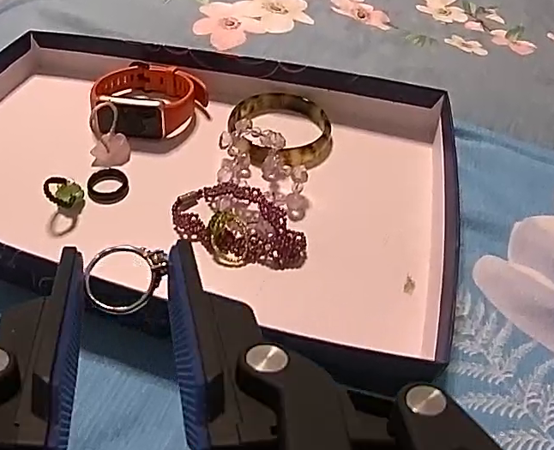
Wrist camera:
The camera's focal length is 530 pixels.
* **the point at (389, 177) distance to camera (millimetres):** 295
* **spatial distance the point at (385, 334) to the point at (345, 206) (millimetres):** 79
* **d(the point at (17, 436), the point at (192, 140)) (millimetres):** 253
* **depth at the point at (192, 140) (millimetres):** 306
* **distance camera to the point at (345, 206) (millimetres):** 277
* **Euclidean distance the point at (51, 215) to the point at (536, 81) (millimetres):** 560
